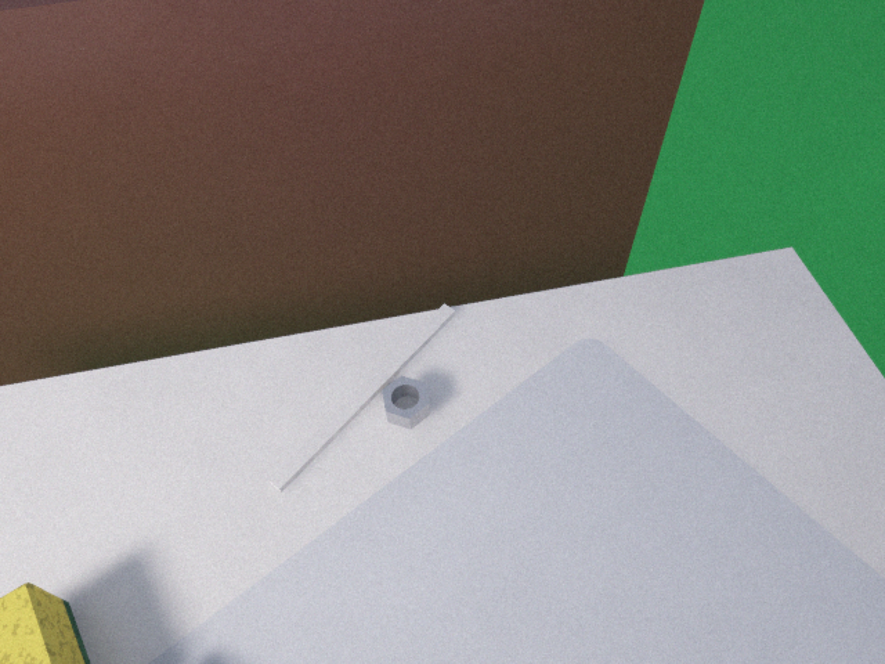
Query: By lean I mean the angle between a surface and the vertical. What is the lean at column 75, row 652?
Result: About 1°.
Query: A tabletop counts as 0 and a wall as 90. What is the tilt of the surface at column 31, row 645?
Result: About 0°.
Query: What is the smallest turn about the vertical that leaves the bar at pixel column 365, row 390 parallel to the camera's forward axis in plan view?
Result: About 41°.
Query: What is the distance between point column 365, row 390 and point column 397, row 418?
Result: About 3.0 centimeters.
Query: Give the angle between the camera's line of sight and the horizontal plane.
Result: About 54°.
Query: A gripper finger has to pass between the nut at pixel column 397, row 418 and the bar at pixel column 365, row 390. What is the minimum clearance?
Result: About 0.6 centimeters.
